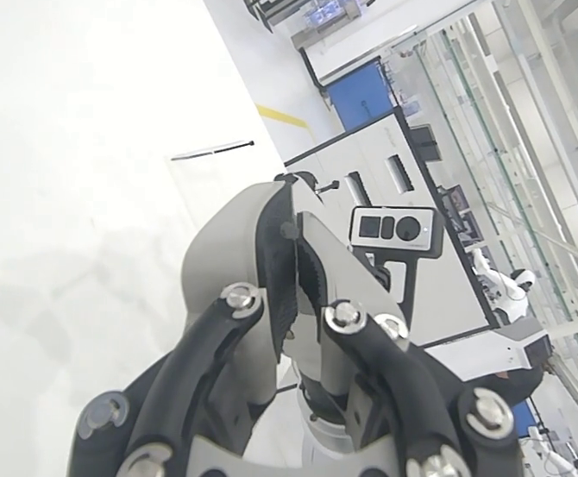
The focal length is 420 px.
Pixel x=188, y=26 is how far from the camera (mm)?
Approximately 479 millimetres.
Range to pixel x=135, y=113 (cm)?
Approximately 31.3 centimetres.
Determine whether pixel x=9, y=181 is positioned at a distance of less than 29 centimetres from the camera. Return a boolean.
True
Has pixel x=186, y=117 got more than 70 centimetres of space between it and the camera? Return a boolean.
False
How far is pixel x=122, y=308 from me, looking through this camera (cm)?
Approximately 22.9 centimetres.
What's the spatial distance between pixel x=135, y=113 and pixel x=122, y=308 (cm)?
Approximately 16.8 centimetres.
